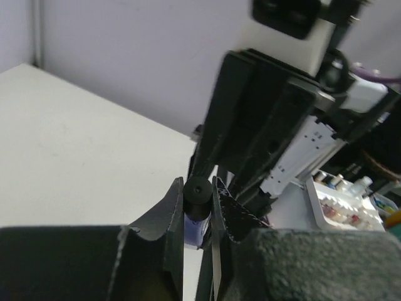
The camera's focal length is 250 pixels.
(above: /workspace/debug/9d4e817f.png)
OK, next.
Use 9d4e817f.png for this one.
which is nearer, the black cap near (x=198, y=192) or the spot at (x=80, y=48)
the black cap near (x=198, y=192)
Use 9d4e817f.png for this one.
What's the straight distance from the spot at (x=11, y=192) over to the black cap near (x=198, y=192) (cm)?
52.5 centimeters
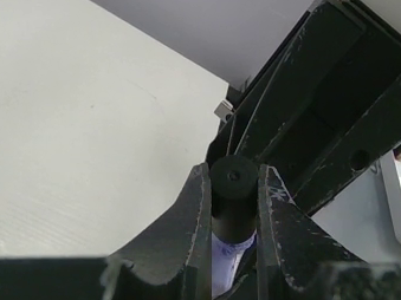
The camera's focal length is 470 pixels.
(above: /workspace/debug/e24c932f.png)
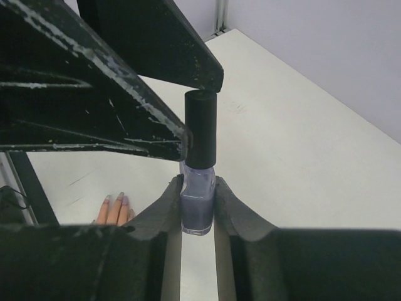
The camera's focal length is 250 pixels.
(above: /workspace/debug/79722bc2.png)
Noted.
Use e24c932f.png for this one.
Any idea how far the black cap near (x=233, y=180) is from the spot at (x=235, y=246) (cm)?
3.3 centimeters
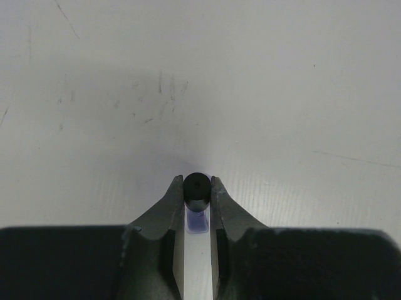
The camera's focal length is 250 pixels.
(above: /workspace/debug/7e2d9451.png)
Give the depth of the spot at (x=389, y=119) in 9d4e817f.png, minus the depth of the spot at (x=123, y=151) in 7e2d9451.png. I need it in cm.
140.1 centimeters
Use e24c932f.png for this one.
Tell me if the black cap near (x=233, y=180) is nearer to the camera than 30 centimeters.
yes
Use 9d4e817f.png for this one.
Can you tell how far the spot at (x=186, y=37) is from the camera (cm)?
69.7 centimeters
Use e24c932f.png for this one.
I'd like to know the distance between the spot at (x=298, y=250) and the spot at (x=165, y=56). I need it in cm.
72.0 centimeters
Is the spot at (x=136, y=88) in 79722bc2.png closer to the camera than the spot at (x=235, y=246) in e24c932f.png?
yes
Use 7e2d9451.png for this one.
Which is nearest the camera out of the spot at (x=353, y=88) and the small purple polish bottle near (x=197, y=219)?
the small purple polish bottle near (x=197, y=219)
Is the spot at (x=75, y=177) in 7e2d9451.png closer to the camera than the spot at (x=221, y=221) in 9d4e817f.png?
no
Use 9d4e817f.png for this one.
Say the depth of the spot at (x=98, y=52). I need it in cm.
76.3 centimeters
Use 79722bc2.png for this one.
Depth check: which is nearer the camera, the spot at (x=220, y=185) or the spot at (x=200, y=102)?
the spot at (x=200, y=102)
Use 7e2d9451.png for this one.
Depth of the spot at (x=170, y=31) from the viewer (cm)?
20.6 centimeters
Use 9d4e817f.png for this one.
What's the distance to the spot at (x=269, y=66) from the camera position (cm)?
16.1 centimeters
